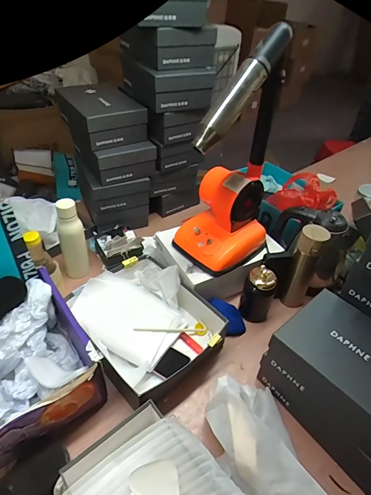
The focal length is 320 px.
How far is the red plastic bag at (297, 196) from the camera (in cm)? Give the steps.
Opposite edges: (266, 199), (337, 197)
Physical size ≈ 21.8 cm
Size in the image = √((337 − 266)² + (199 − 197)²) = 71 px
Distance = focal length × physical size / size in the image = 320 × 21.8 / 71 = 98.3 cm
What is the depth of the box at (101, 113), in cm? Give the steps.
Opposite edges: (61, 115), (148, 115)
Physical size ≈ 26.5 cm
Size in the image = 148 − 61 = 87 px
Distance = focal length × physical size / size in the image = 320 × 26.5 / 87 = 97.5 cm
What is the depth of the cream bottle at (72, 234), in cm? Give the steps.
Opposite edges: (64, 198), (80, 279)
Physical size ≈ 22.2 cm
Size in the image = √((80 − 64)² + (279 − 198)²) = 83 px
Distance = focal length × physical size / size in the image = 320 × 22.2 / 83 = 85.6 cm
